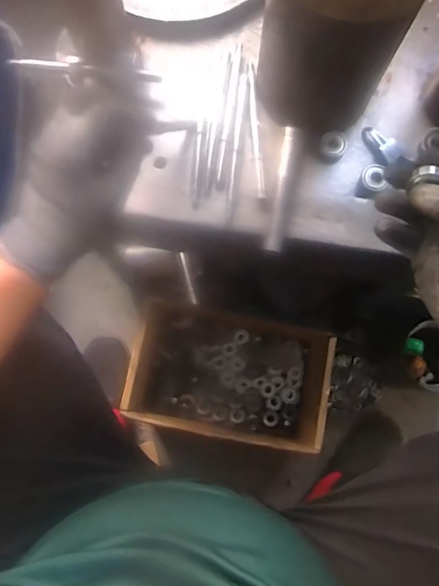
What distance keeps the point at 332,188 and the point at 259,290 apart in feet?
1.26

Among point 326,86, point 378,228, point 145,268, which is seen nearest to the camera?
point 378,228

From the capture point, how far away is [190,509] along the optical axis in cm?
42.7

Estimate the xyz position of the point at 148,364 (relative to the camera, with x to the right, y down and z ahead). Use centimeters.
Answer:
(-12.8, 12.9, 83.3)

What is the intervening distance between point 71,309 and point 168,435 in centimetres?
30.5

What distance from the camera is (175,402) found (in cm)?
82.9

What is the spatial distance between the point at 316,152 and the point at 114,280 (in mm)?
522

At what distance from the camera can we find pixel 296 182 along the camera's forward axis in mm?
488

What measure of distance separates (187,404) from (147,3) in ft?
2.00

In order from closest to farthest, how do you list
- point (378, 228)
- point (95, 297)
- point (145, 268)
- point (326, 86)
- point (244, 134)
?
point (378, 228) → point (326, 86) → point (244, 134) → point (145, 268) → point (95, 297)

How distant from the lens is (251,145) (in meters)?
0.50

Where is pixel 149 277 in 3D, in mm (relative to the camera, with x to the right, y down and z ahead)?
(-120, -27, 802)

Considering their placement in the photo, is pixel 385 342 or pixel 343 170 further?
pixel 385 342

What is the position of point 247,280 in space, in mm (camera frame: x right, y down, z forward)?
(53, -23, 869)

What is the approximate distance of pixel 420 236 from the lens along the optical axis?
1.249 feet

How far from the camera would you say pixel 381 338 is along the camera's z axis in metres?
0.80

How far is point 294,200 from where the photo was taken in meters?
0.49

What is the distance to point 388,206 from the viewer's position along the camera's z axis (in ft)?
1.22

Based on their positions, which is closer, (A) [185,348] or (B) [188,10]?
(B) [188,10]

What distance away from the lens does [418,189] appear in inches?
14.12

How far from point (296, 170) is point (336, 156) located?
0.06m

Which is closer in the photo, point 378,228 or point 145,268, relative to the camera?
point 378,228

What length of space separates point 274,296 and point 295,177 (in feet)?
1.29
